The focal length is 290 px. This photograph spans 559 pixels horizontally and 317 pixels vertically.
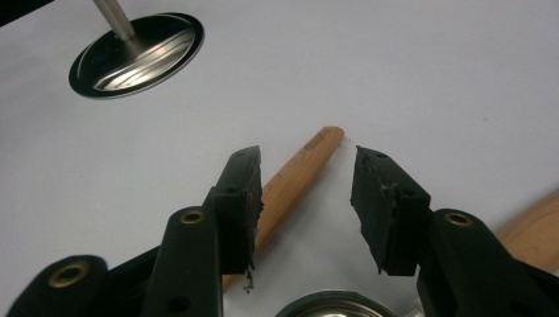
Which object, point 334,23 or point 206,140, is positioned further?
point 334,23

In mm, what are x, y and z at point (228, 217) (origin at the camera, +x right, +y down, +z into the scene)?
(-13, 15, 75)

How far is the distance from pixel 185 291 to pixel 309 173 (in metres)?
0.119

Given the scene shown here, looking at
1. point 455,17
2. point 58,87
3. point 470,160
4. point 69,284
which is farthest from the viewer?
point 58,87

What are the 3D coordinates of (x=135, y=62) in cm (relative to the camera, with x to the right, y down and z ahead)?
(-14.1, -9.5, 28.0)

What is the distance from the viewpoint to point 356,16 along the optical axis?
0.273 meters

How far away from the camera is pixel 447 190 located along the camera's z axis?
6.28 inches

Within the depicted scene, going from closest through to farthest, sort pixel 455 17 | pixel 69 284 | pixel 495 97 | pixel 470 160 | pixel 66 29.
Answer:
1. pixel 69 284
2. pixel 470 160
3. pixel 495 97
4. pixel 455 17
5. pixel 66 29

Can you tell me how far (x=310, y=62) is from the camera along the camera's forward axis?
0.245 m

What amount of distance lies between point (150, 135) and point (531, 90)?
0.273m

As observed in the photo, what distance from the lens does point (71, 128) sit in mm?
249

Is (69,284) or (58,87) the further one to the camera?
(58,87)

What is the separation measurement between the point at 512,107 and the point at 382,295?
14.9 cm

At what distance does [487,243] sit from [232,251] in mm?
59

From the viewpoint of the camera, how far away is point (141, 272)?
2.55 inches

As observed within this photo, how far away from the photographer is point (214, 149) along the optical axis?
0.205m

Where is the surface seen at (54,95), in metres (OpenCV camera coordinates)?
(-0.224, -0.063, 0.284)

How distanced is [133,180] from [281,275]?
12.5cm

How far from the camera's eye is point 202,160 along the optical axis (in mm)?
202

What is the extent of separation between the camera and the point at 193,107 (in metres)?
0.236

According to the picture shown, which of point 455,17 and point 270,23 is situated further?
point 270,23

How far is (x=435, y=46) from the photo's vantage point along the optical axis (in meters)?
0.229

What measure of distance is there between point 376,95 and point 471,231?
16.0 centimetres
